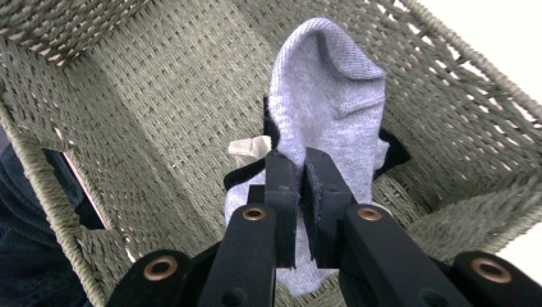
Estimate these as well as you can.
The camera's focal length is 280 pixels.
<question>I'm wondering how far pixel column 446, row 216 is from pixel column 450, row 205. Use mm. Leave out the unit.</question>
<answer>18</answer>
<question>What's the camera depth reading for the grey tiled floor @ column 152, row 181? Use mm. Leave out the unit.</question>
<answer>no grey tiled floor in this image</answer>
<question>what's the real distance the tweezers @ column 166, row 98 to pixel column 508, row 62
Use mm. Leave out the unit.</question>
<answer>no tweezers in this image</answer>
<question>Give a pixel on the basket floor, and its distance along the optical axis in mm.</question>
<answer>column 159, row 128, 299 millimetres</answer>
